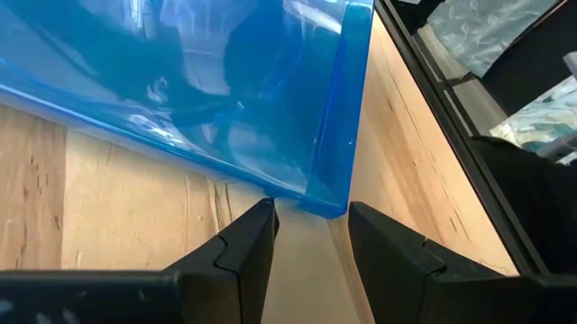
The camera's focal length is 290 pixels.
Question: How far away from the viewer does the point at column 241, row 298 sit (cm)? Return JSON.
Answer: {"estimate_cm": 5.7}

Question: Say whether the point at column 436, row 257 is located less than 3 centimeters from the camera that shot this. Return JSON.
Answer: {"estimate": false}

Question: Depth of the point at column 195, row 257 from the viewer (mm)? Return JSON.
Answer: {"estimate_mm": 64}

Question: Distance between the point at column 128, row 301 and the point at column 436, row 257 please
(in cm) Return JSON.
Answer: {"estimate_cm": 6.1}

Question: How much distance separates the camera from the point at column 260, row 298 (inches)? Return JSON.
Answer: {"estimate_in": 3.1}

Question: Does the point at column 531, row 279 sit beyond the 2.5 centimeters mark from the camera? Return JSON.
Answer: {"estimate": true}

